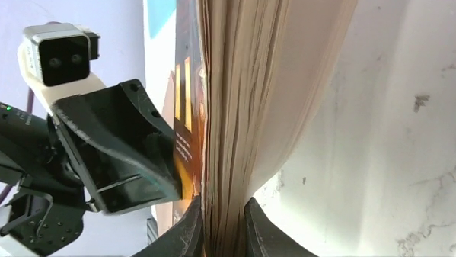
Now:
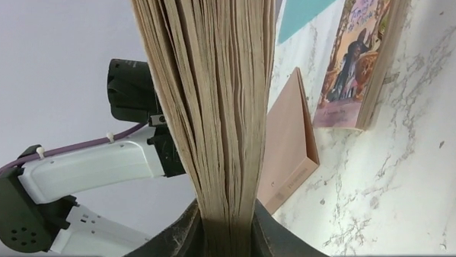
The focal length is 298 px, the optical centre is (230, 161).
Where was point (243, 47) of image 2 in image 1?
moved
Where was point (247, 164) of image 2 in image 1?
moved
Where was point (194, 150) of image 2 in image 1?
moved
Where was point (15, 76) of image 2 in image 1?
out of view
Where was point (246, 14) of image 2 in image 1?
moved
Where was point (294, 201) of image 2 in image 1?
hidden
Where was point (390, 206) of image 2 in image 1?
hidden
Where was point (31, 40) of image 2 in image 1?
out of view
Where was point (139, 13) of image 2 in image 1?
moved
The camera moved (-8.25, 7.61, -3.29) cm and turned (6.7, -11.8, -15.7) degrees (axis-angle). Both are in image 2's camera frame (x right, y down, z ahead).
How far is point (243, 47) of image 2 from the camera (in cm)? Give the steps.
In image 1: it moved, so can't triangulate
Depth by eye ≈ 8.4 cm
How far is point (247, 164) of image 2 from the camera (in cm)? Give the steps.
In image 1: it moved, so can't triangulate
Depth by eye ≈ 10.1 cm
